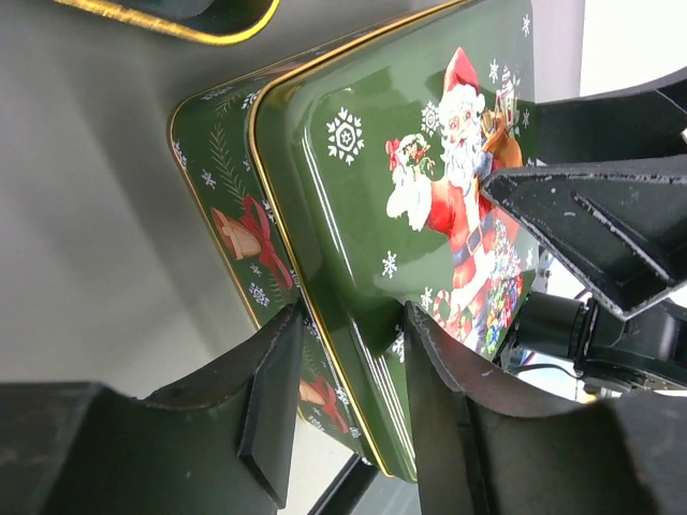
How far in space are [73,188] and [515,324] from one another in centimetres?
39.4

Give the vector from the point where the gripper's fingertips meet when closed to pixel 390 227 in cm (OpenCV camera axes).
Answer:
(1.2, -2.9, -1.6)

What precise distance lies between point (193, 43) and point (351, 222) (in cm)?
8.2

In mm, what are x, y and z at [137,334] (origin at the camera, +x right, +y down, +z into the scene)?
(-72, 26, 141)

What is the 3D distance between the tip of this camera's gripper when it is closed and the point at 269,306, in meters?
0.031

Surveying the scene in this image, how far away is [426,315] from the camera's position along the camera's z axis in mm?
127

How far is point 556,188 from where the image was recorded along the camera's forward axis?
0.166 metres

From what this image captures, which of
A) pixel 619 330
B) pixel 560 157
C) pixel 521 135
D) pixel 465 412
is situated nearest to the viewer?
pixel 465 412

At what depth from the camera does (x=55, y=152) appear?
0.114m

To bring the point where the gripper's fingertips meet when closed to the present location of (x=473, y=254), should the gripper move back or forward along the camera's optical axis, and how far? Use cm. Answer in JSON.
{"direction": "forward", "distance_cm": 3.6}

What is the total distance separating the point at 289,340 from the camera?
0.375ft

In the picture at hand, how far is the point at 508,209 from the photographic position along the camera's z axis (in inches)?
7.10

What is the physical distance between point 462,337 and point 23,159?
16.9cm

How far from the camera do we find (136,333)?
0.141m

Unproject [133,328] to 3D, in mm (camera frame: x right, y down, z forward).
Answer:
(-72, 24, 140)

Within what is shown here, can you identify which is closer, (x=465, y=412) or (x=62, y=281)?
(x=465, y=412)

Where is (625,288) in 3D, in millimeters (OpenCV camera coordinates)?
(115, 12, 172)

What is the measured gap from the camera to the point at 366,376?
13.8 cm

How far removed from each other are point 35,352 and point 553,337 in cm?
39.6

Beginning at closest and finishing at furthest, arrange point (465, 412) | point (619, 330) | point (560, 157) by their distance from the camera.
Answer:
1. point (465, 412)
2. point (560, 157)
3. point (619, 330)

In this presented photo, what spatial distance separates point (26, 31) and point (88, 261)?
6.2 centimetres

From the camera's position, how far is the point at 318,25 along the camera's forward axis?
0.177 meters

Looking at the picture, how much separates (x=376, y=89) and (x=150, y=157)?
0.074 meters

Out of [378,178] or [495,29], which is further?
[495,29]

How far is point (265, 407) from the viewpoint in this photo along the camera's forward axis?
85 millimetres

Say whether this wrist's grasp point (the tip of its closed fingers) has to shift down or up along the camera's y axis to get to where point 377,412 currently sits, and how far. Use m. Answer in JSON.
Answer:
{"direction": "down", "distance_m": 0.035}

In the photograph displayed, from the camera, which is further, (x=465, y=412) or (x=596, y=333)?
(x=596, y=333)
